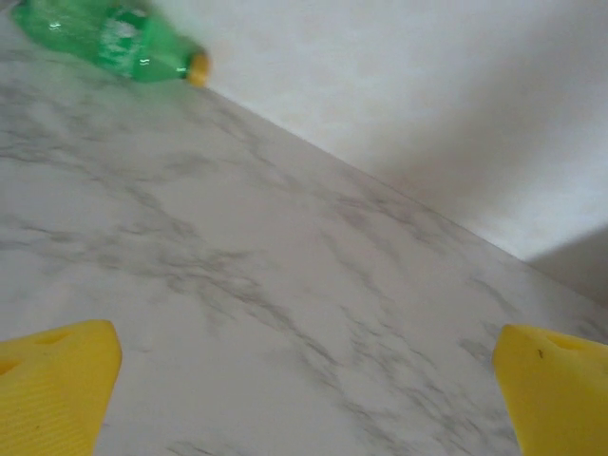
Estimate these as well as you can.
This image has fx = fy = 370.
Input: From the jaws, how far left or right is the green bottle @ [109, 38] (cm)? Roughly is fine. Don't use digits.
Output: Seventeen centimetres left
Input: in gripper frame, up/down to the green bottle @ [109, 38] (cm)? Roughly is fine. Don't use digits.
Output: Six centimetres up
